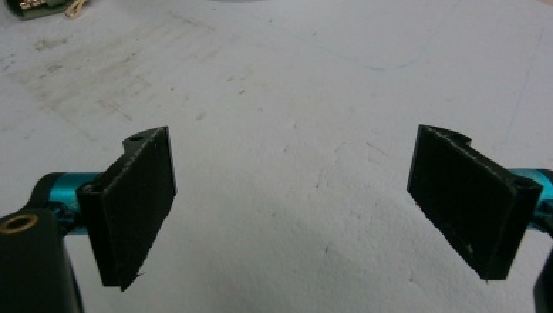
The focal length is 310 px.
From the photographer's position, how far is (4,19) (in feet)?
0.759

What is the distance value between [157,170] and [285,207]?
2.78 inches

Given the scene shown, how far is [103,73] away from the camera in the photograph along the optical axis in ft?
0.653

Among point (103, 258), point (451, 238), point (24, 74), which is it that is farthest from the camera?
point (24, 74)

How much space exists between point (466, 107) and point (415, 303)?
0.134 m

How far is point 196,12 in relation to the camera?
25.2 centimetres

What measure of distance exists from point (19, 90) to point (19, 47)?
48 mm

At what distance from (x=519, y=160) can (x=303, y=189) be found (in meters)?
0.125

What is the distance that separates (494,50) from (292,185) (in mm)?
204

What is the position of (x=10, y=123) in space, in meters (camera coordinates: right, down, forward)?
(-0.151, -0.019, 0.169)

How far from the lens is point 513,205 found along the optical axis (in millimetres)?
71

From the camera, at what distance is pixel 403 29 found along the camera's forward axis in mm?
253

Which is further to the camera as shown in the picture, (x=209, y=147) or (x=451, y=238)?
(x=209, y=147)

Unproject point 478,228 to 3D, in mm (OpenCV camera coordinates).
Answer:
(52, 18, 80)

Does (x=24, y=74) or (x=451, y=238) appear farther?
(x=24, y=74)

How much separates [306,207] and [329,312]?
0.047m

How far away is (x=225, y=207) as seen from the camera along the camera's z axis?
14.6 centimetres

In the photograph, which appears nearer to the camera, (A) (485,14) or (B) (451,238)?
(B) (451,238)

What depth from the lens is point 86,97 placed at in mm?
185

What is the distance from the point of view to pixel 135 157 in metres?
0.081

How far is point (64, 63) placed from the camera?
0.668ft

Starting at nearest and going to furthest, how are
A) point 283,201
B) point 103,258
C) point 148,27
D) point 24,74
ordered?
1. point 103,258
2. point 283,201
3. point 24,74
4. point 148,27

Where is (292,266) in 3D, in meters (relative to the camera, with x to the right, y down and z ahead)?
(0.007, 0.047, 0.131)
